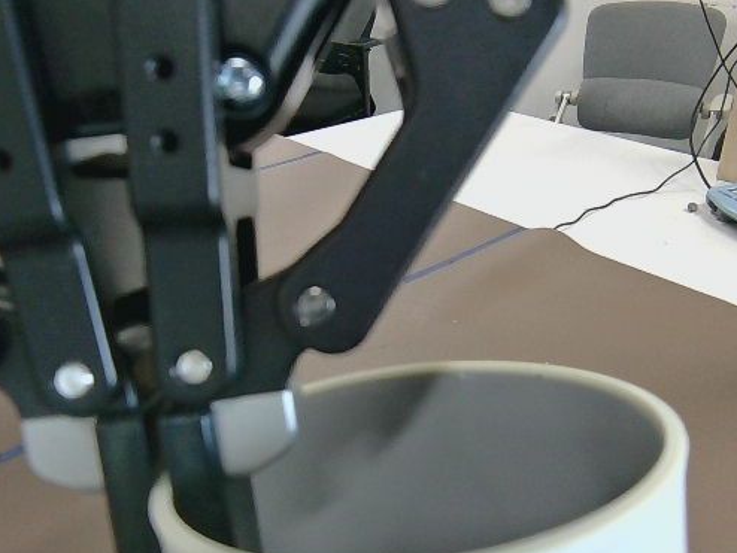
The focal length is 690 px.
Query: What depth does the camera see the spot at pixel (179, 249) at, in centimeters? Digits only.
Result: 9.8
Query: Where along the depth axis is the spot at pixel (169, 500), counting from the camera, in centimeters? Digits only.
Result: 10.3
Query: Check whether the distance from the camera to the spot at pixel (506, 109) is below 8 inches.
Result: Yes
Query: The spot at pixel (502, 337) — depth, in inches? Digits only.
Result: 24.1
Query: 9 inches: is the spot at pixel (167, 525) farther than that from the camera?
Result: No
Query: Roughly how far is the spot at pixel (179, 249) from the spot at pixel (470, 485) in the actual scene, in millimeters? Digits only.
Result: 85
